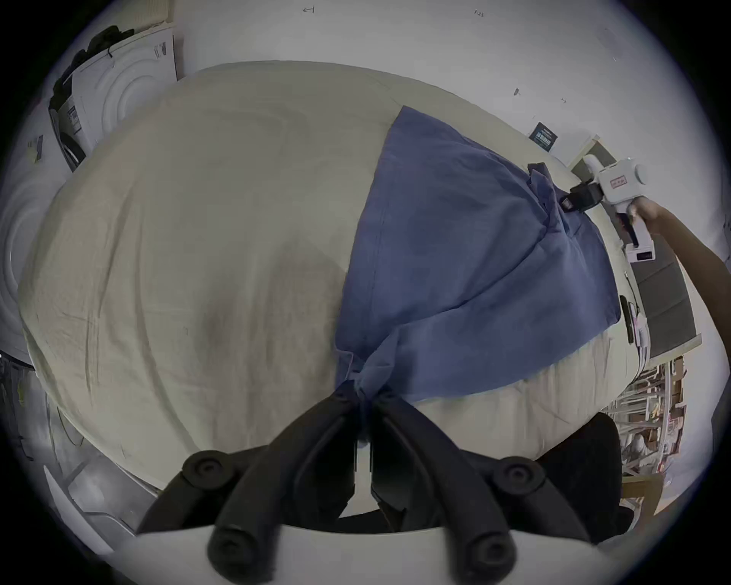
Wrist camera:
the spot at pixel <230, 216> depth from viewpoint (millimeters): 144
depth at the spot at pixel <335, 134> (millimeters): 213
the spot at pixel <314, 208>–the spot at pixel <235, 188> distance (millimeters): 77
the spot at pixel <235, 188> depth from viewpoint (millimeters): 153
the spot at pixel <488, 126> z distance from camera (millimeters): 448
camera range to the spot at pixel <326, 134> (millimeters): 208
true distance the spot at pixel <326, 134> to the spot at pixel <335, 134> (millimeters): 12
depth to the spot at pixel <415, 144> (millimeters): 246
